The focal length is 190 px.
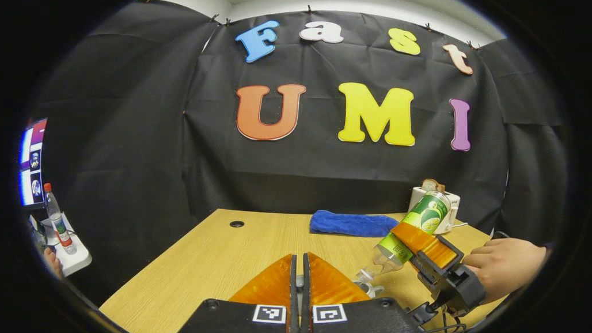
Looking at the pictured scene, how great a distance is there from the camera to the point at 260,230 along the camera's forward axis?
55.6cm

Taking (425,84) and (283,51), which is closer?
(425,84)

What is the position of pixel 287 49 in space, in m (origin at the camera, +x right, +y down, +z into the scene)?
(-0.044, -0.678, 0.762)

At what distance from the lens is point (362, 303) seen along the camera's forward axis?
58 millimetres

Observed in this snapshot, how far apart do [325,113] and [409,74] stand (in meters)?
0.499

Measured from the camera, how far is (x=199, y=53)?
2.444ft

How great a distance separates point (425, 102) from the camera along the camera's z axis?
0.645 m

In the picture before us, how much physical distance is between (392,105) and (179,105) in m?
0.951

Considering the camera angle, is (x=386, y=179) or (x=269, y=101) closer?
(x=386, y=179)

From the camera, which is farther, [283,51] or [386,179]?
[283,51]

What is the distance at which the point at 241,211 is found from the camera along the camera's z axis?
2.363 feet

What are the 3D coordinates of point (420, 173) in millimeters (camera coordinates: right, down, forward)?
(531, 21, 657)

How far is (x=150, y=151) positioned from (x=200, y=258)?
1.738ft

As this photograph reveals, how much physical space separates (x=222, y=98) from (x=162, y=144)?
362 millimetres

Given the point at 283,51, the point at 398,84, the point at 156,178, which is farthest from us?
the point at 283,51

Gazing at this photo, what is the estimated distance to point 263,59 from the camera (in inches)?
30.59

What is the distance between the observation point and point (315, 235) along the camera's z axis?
539 millimetres

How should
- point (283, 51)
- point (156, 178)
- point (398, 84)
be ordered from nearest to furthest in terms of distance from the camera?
1. point (156, 178)
2. point (398, 84)
3. point (283, 51)

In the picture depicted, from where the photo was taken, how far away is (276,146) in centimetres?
73.5

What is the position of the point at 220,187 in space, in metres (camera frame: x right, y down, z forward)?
(-0.337, 0.102, 0.764)

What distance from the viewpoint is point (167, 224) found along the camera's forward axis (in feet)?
2.052

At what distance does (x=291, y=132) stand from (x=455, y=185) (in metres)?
0.821

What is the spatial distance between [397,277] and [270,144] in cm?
66.9
